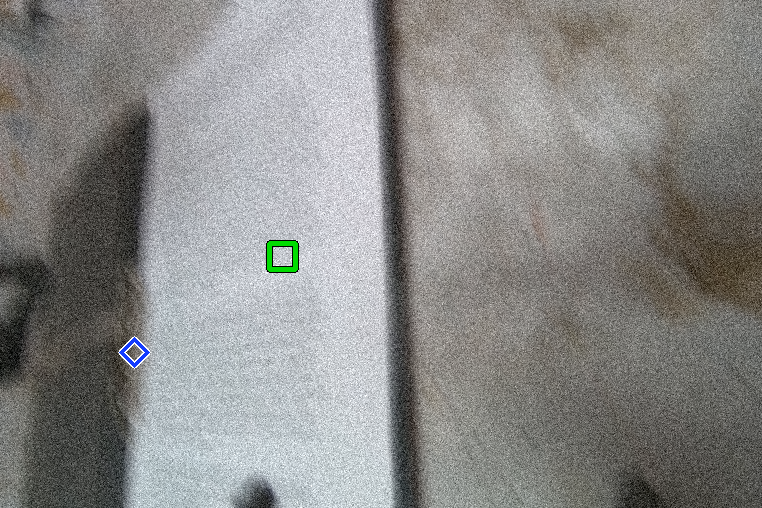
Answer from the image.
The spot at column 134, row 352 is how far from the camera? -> 10.6 inches
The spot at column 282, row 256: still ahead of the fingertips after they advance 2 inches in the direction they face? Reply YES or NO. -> YES
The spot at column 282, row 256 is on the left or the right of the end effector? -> left
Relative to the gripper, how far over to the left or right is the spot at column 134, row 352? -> 6.9 inches left
